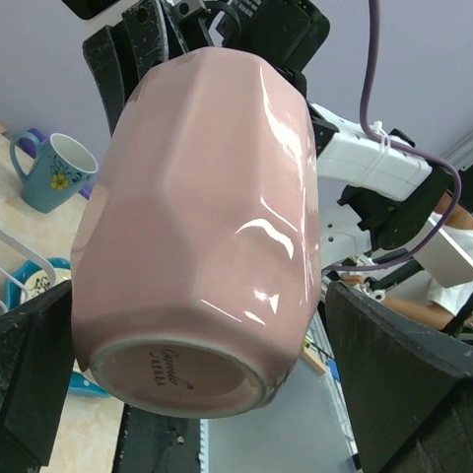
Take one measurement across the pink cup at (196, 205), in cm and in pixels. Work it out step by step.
True size ≈ 11.9 cm
Opposite edges: (196, 51), (196, 417)
Size in the image = 417 - 51 = 366 px
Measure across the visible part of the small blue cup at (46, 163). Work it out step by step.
True size ≈ 10.2 cm
Opposite edges: (24, 186), (72, 138)
Size in the image = √((72 - 24)² + (186 - 138)²) = 68 px
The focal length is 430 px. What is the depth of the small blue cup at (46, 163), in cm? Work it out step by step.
Depth = focal length · true size / size in the image = 430 · 10.2 / 68 = 64.5 cm
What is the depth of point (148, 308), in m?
0.095
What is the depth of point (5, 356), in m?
0.090
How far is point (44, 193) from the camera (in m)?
0.628
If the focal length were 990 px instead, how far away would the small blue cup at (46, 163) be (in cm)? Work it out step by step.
Depth = focal length · true size / size in the image = 990 · 10.2 / 68 = 148.5 cm
